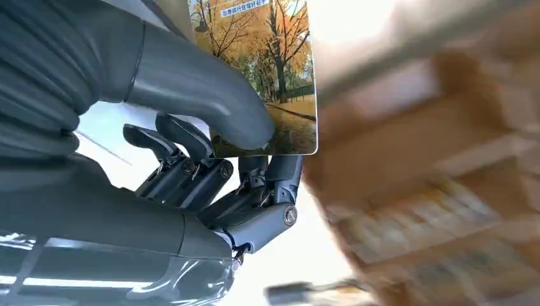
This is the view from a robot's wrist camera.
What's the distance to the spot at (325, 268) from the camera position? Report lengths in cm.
around 32 cm
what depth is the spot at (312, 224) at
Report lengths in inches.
around 10 in
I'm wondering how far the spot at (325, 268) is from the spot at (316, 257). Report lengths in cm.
around 3 cm
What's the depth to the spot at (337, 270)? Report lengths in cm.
around 33 cm
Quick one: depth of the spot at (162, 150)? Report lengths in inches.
around 6 in
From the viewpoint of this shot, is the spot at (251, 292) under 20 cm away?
no
